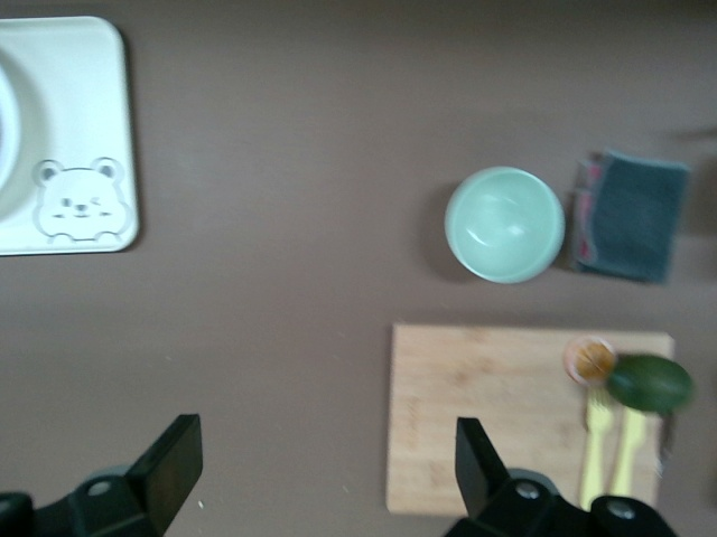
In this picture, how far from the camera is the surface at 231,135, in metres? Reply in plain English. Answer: Close to 0.512 m.
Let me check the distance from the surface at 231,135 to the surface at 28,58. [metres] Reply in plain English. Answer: Around 0.252 m, point to point.
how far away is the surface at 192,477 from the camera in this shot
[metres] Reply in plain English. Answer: 0.142 m, roughly.
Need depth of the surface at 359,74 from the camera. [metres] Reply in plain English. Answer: Somewhere near 0.503 m.
